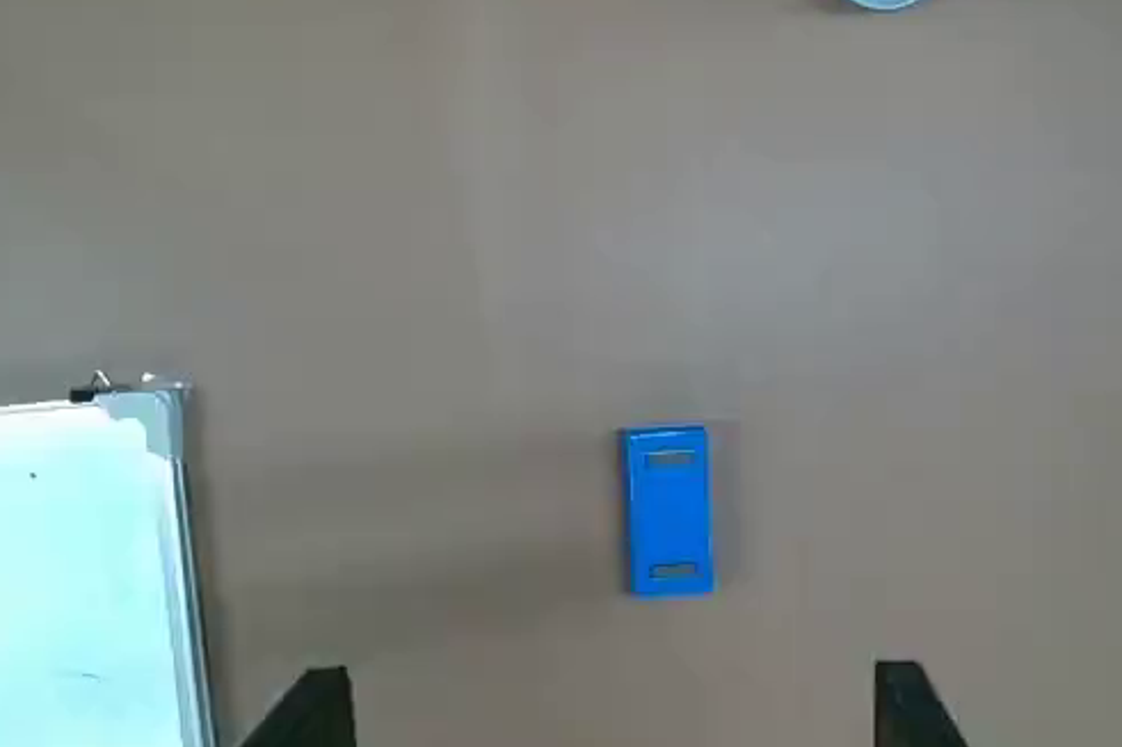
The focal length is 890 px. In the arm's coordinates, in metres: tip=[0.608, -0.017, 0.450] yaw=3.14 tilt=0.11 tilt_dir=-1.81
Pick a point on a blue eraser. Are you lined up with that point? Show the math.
Blue eraser: pixel (663, 458)
Where the gripper would land: (643, 440)
Gap right in the image ≈ 0.013 m
Gap up in the image ≈ -0.012 m
Image right, in the arm's axes = (cos(yaw), sin(yaw)) = (cos(3.14), sin(3.14)) = (-1.000, 0.002)
Image up, in the arm's axes = (-sin(yaw), cos(yaw)) = (-0.002, -1.000)
Move = gap right * image right + gap up * image up = 0.013 * (-1.000, 0.002) + (-0.012) * (-0.002, -1.000) = (-0.013, 0.012) m
New position = tip + move = (0.608, -0.017) + (-0.013, 0.012) = (0.595, -0.005) m
Distance to move = sqrt((-0.013)^2 + 0.012^2) = 0.018 m
Lined up (within 0.02 m)? 0.018 < 0.02, so yes
